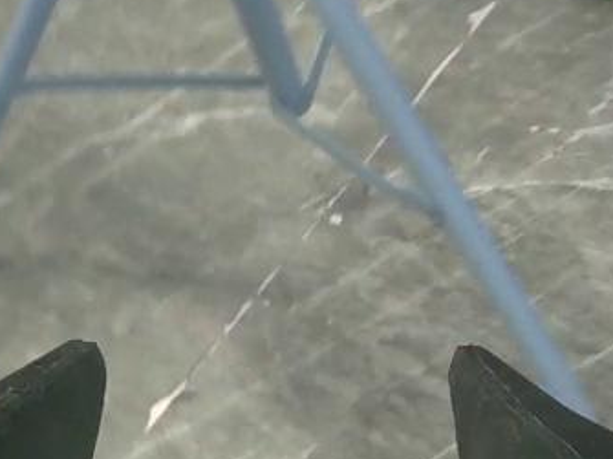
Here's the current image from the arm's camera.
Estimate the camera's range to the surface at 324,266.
43.1 centimeters

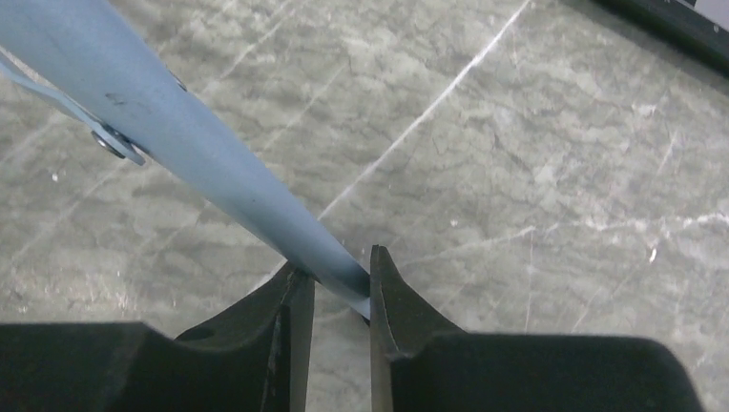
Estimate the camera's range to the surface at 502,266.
21.5 centimeters

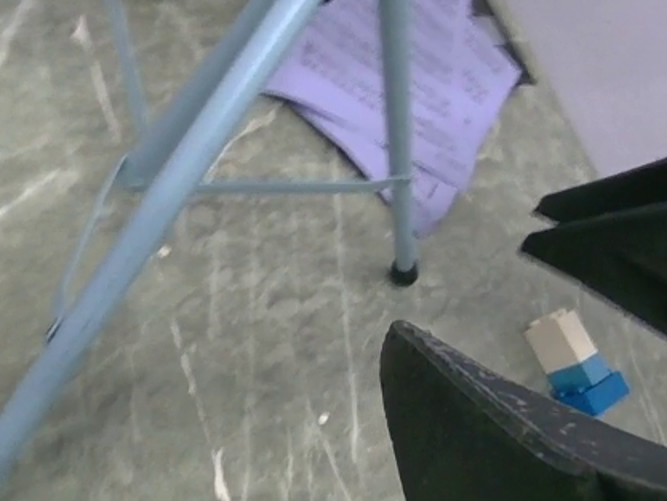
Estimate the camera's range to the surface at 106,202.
39.7 centimeters

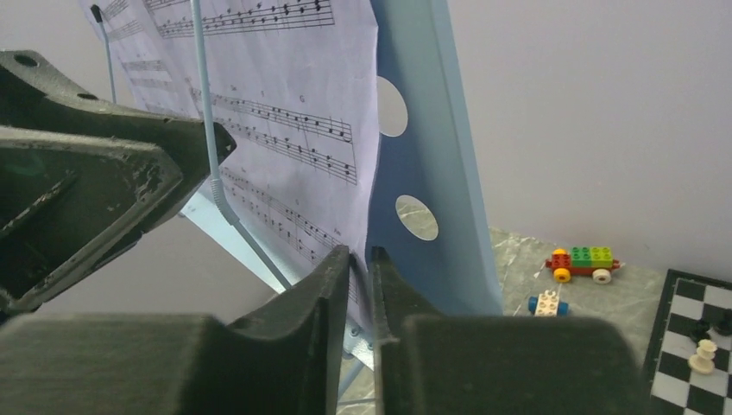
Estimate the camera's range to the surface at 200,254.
79.0 centimeters

